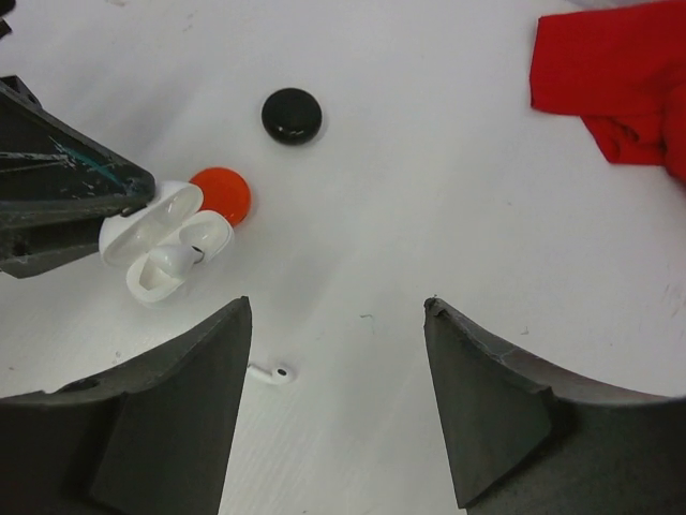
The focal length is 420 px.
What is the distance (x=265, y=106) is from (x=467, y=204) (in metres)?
0.183

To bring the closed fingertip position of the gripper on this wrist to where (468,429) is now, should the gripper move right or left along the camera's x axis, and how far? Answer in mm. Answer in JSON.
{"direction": "right", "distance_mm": 32}

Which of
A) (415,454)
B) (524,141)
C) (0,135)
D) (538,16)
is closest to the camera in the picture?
(0,135)

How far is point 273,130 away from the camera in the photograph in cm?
33.2

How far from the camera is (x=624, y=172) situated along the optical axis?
1.225ft

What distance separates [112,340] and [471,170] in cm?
30.9

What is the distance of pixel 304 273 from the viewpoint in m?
0.317

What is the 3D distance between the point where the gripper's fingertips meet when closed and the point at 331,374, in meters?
0.163

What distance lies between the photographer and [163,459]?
0.075 metres

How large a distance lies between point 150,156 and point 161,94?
5.7 cm

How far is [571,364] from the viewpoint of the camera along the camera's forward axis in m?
0.319

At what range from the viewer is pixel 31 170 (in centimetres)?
15.3

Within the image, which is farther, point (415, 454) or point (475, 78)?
point (475, 78)

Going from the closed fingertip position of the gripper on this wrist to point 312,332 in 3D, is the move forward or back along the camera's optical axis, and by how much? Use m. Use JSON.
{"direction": "forward", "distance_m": 0.156}

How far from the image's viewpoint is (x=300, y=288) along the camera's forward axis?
1.029 feet

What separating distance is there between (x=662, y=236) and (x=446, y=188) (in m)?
0.195

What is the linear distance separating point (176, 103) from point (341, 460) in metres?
0.306

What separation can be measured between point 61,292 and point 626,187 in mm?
467

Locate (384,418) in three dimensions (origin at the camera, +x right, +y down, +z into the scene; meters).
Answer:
(0.029, 0.113, 0.294)

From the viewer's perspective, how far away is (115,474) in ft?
0.203

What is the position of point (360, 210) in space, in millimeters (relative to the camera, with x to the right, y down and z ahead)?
(14, -38, 336)

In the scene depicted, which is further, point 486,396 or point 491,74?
point 491,74

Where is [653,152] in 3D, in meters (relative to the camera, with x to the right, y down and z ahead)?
(0.278, -0.095, 0.371)

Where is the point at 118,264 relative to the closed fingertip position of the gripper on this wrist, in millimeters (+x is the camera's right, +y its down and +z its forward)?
(-85, -15, 12)

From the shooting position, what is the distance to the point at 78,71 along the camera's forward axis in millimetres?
344

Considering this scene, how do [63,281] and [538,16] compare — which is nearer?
[63,281]

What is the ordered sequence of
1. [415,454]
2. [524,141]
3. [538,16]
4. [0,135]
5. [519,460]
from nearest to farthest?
[519,460]
[0,135]
[415,454]
[524,141]
[538,16]
